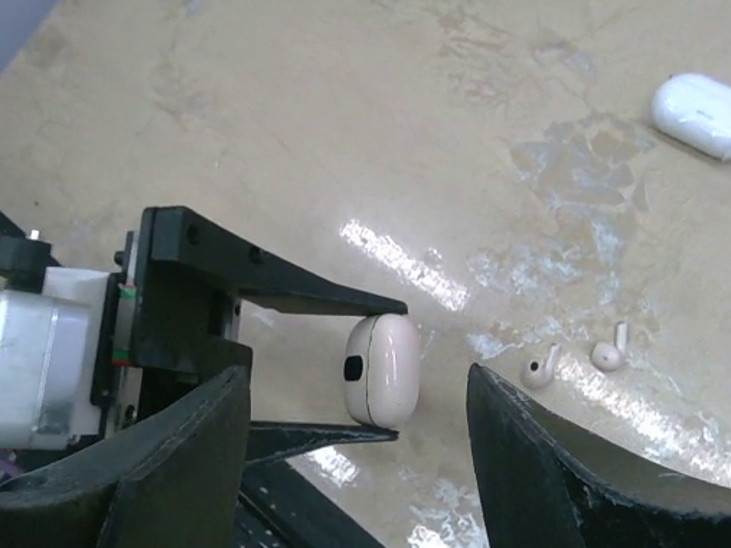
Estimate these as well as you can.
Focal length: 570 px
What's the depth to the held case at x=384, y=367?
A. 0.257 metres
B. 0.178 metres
A. 0.257 metres
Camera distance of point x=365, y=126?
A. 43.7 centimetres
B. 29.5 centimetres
A. 43.7 centimetres
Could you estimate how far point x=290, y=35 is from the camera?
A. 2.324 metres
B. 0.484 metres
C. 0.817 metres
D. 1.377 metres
B. 0.484 metres
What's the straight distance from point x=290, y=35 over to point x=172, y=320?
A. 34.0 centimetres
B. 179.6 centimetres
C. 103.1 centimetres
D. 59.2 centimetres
A. 34.0 centimetres
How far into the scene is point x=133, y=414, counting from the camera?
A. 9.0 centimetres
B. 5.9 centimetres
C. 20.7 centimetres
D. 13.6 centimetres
C. 20.7 centimetres
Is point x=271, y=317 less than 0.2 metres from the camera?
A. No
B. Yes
A. No
